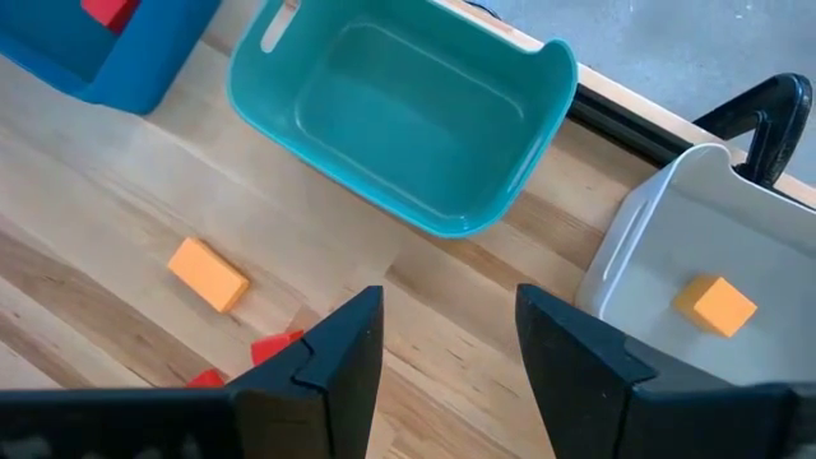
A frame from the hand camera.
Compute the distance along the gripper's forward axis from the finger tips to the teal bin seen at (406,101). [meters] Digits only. 0.260
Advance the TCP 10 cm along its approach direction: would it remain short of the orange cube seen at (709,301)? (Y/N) Y.
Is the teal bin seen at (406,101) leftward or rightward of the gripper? left
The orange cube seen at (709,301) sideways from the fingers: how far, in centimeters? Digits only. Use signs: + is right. 19.1
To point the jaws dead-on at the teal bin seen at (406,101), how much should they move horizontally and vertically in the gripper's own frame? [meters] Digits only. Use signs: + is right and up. -0.020, 0.036
